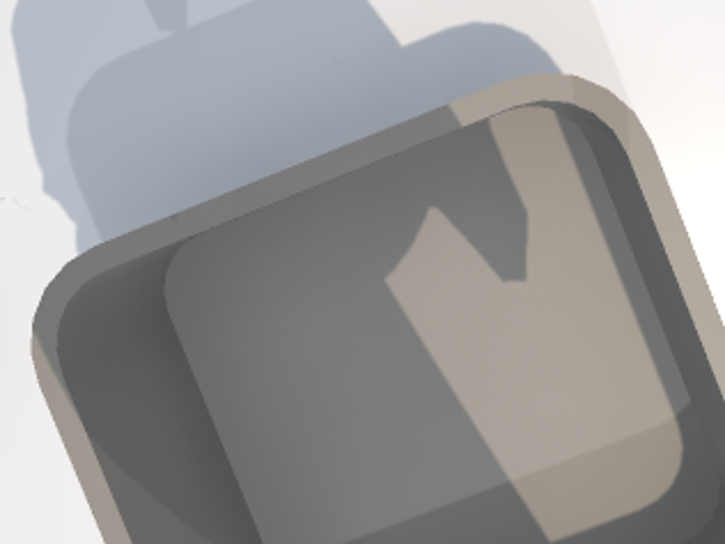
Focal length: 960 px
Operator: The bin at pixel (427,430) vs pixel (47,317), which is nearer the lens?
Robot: Pixel (47,317), by the look of it.
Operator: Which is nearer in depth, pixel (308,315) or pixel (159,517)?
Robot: Pixel (159,517) is closer.
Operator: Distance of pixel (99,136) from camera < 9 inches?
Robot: no
